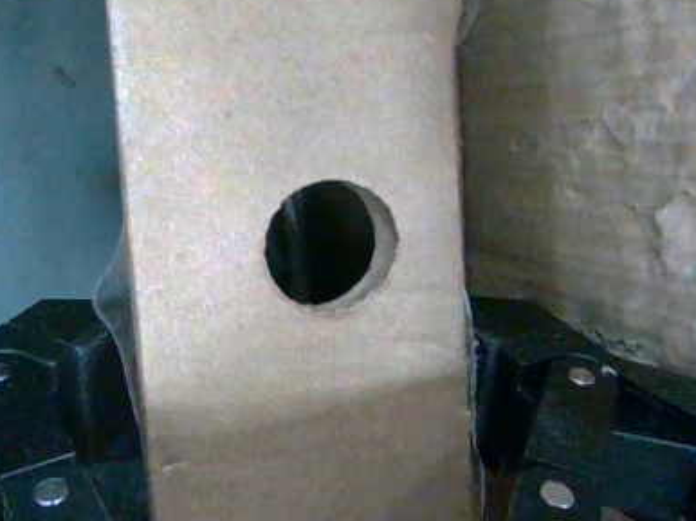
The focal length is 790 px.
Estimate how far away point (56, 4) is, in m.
0.26
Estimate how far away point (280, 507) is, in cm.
12.0
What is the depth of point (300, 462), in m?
0.12
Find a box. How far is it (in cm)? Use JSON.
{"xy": [291, 73], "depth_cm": 11.4}
